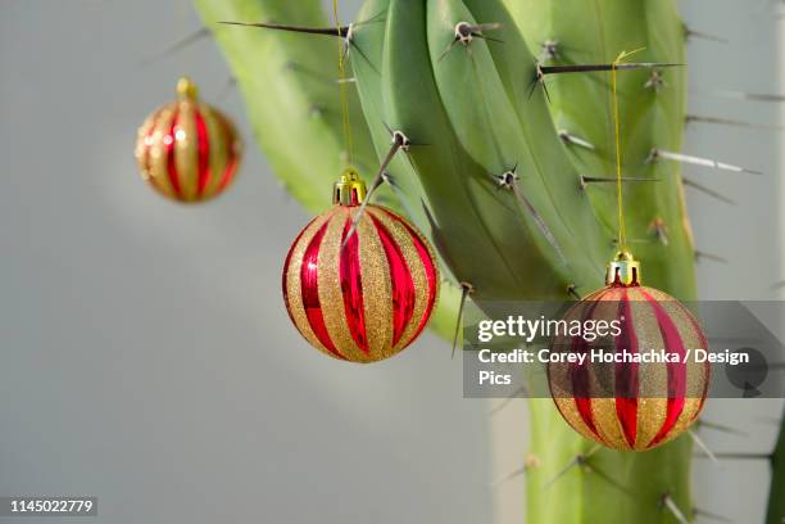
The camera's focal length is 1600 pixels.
I'd like the real length of the ornament hanging string located at (x=618, y=148), please. Round it.
8 centimeters.
How wide is the blurred gold ornament located at (x=187, y=148), so I know how far to open the claw? Round it.
6 centimeters.
What's the grasp width for the red and gold striped ornament located at (x=633, y=385)? Round it.
6 centimeters.
When you look at this photo, can you tell me which of the two, the red and gold striped ornament located at (x=633, y=385) or the blurred gold ornament located at (x=187, y=148), is positioned farther away from the camera that took it?
The blurred gold ornament.
Range to the ornament hanging string located at (x=618, y=148)? Round it.
68 centimeters.
